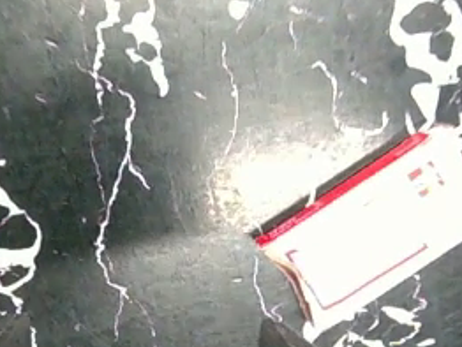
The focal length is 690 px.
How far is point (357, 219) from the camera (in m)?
0.23
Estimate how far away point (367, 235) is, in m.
0.24
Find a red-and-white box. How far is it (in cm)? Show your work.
Pixel: (413, 203)
Opposite edges: (349, 176), (412, 274)
Apparent span = √((412 − 349)² + (274 − 176)²) = 117 px
True span ≈ 4.1 cm
Depth = focal length × true span ÷ apparent span = 690 × 4.1 ÷ 117 = 24.2 cm
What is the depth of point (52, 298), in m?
0.25
